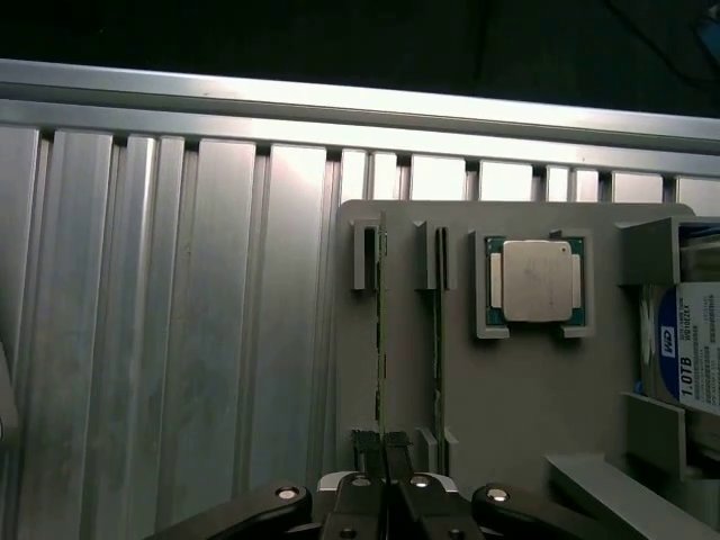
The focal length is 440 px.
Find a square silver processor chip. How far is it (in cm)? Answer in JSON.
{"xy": [536, 264], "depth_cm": 23.2}
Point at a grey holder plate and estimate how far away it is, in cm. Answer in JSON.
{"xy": [531, 394], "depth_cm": 24.3}
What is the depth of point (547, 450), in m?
0.243
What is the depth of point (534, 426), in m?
0.243
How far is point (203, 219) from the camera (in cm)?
24.5
